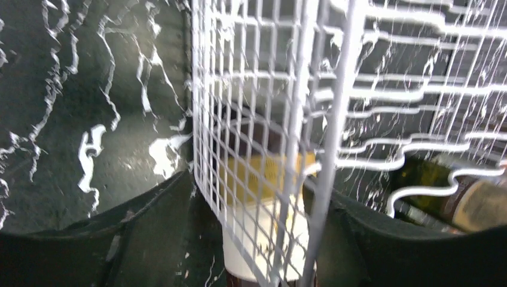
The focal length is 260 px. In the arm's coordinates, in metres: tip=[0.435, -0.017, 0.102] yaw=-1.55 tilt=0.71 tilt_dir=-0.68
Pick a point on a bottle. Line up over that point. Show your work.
Bottle: pixel (472, 209)
Going straight down, the gripper lands at: (200, 138)
Offset right in the image ≈ 0.289 m
Offset up in the image ≈ -0.103 m
Image right, in the arm's axes = (cos(yaw), sin(yaw)) = (cos(-1.55), sin(-1.55)) = (0.021, -1.000)
Image up, in the arm's axes = (-sin(yaw), cos(yaw)) = (1.000, 0.021)
Move = offset right * image right + offset up * image up = 0.289 * (0.021, -1.000) + (-0.103) * (1.000, 0.021) = (-0.097, -0.291) m
Goal = tip + move = (0.435, -0.017) + (-0.097, -0.291) = (0.338, -0.308) m
Length of the move = sqrt((-0.097)^2 + (-0.291)^2) = 0.307 m
Lined up before the move (within 0.02 m)? 0.307 >= 0.02, so no
